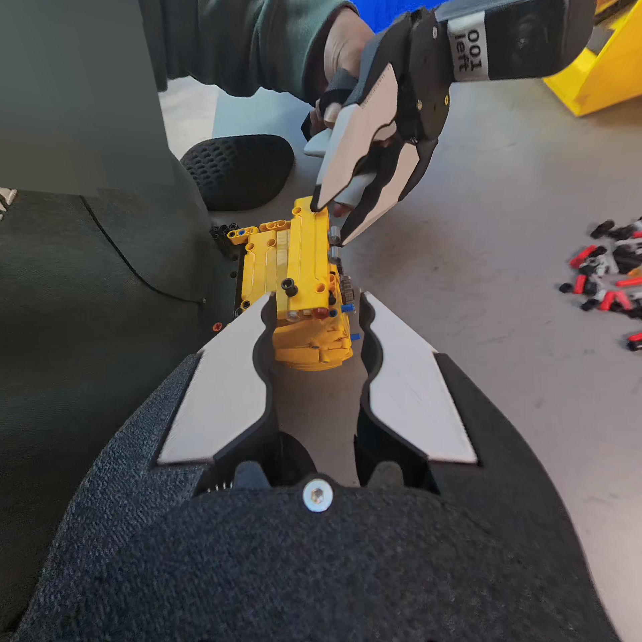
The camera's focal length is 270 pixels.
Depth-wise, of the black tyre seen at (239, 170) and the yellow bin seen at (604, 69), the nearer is the yellow bin.
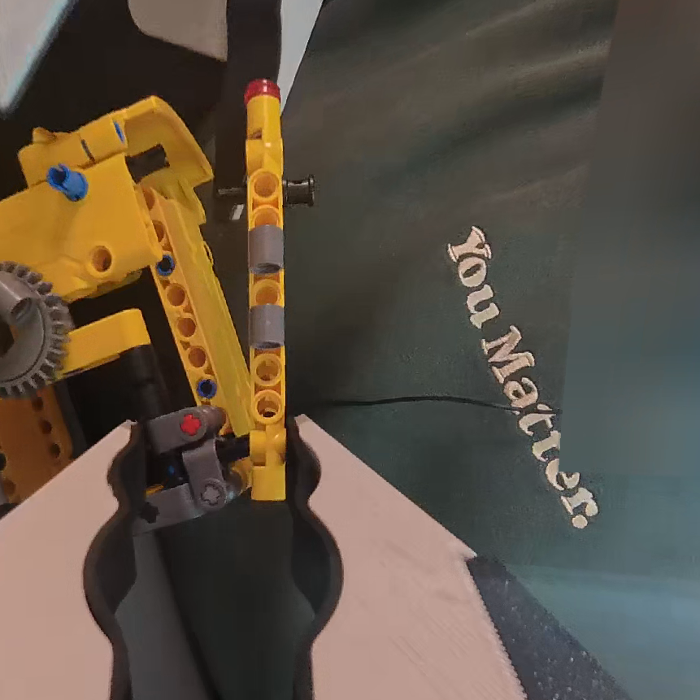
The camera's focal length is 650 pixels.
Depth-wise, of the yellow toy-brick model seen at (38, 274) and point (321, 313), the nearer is the yellow toy-brick model seen at (38, 274).
